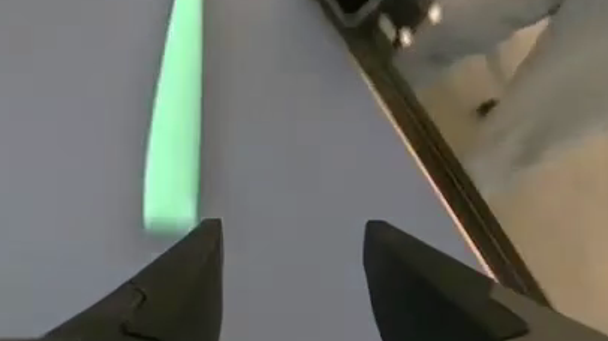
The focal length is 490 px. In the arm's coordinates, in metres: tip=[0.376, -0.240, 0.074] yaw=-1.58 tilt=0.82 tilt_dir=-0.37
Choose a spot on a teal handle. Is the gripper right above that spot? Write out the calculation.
Teal handle: at (169, 193)
Spot straight below the gripper: (207, 285)
Error right in the image ≈ -0.017 m
Error up in the image ≈ 0.031 m
Image right, in the arm's axes = (cos(yaw), sin(yaw)) = (cos(-1.58), sin(-1.58)) = (-0.009, -1.000)
Image up, in the arm's axes = (-sin(yaw), cos(yaw)) = (1.000, -0.009)
Move = error right × image right + error up × image up = -0.017 × (-0.009, -1.000) + 0.031 × (1.000, -0.009) = (0.031, 0.017) m
New position = tip + move = (0.376, -0.240) + (0.031, 0.017) = (0.407, -0.223) m
Length of the move = √(0.031² + 0.017²) = 0.035 m
Lined up (within 0.02 m)? 0.035 ≥ 0.02, so no
